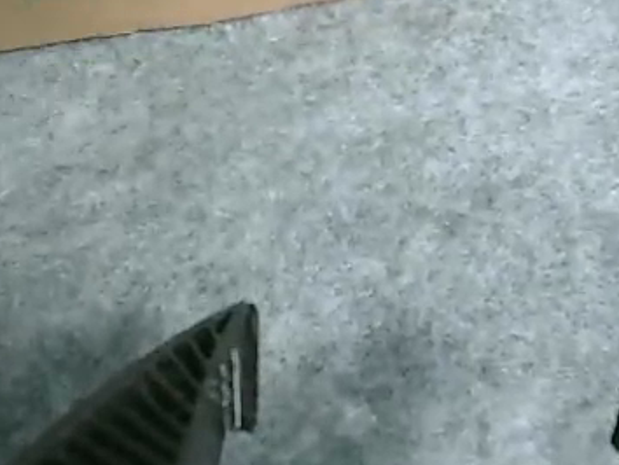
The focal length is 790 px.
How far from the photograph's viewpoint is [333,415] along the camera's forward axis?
0.561 feet

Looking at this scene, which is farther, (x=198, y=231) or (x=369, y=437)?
(x=198, y=231)

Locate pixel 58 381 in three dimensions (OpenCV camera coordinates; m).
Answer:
(-0.055, 0.032, 0.175)

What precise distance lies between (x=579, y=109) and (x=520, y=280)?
5.3cm

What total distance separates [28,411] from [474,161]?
0.392ft

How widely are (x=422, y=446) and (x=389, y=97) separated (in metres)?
0.09

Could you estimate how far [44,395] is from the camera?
0.17 m

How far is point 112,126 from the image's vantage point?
208 mm

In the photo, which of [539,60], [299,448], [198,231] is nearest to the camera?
[299,448]

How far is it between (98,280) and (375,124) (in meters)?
0.08

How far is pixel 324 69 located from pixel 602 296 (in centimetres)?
9.2

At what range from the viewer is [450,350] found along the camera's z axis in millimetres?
177

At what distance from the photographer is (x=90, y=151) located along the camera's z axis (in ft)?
0.67

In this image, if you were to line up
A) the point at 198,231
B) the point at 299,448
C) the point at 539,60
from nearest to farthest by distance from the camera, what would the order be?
1. the point at 299,448
2. the point at 198,231
3. the point at 539,60

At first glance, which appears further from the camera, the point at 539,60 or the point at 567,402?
the point at 539,60

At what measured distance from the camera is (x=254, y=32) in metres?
0.22

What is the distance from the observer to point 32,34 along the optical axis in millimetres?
218

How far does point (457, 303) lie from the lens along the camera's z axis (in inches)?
7.16

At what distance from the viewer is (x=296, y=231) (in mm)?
191

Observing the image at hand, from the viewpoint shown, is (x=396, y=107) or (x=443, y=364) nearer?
(x=443, y=364)

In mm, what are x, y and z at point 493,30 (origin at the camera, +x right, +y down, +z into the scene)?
(52, -57, 218)

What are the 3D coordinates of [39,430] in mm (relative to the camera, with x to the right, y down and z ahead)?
(-57, 42, 170)

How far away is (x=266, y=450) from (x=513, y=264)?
0.231 ft
